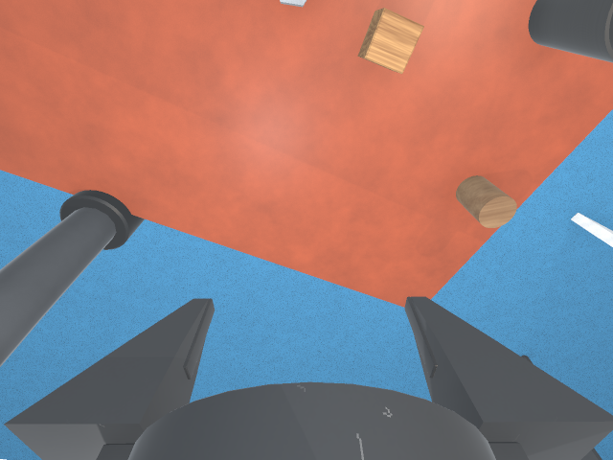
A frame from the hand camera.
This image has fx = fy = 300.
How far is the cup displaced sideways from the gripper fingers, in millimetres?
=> 231 to the right
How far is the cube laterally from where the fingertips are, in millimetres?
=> 80 to the right
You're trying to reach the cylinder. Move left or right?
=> right
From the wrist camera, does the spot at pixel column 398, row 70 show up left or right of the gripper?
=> right
